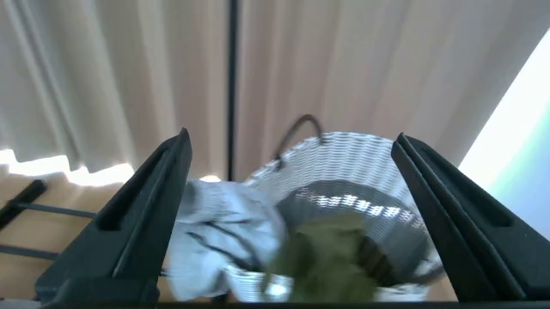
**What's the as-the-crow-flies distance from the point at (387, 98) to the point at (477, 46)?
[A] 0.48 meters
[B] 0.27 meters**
[B] 0.27 meters

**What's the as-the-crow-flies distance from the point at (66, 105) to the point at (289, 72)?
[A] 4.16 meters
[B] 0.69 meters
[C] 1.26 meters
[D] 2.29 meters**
[B] 0.69 meters

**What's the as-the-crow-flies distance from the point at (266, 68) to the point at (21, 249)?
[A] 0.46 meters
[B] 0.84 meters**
[B] 0.84 meters

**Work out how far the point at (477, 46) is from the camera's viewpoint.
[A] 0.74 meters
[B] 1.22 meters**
[A] 0.74 meters

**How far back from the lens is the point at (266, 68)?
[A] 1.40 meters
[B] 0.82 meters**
[B] 0.82 meters

